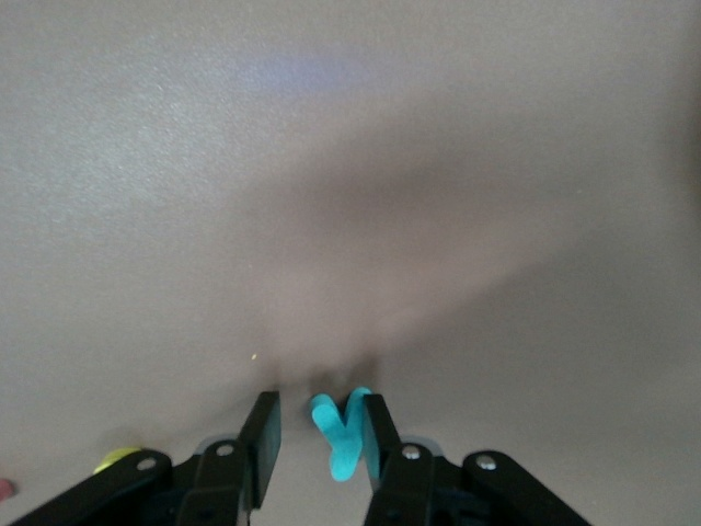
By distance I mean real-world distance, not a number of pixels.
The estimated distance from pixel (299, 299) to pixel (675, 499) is 17.6 cm.
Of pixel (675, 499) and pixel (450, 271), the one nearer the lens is pixel (450, 271).
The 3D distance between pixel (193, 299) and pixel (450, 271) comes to 9.3 cm.
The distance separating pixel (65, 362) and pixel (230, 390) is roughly 6.3 cm.
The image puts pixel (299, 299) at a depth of 15.3 cm.
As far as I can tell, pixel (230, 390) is 16.2 cm from the camera.
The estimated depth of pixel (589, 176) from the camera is 14.3 cm.
